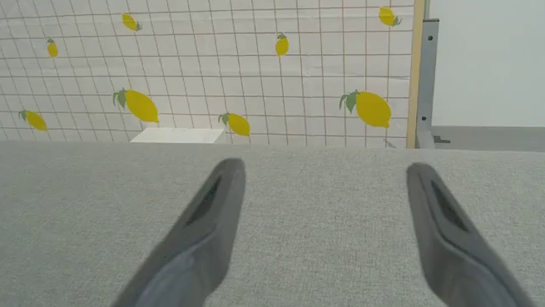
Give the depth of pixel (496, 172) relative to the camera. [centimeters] I'd estimate 37.9 cm.
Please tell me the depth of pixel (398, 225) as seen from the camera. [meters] Looks like 0.318 m.
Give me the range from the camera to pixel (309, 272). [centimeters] 28.5 cm from the camera.
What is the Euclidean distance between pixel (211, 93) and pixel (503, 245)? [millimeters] Straight line: 828 mm.
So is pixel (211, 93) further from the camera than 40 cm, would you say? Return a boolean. true
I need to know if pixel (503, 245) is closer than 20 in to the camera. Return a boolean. true
